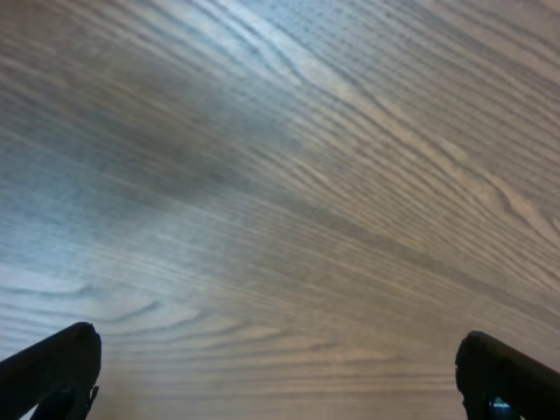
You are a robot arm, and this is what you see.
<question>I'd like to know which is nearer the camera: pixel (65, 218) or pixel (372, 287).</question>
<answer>pixel (65, 218)</answer>
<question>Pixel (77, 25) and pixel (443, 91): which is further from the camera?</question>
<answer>pixel (443, 91)</answer>
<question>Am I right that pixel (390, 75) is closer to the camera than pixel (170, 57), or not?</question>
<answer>no</answer>
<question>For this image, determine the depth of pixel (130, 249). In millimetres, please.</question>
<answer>about 202 mm</answer>
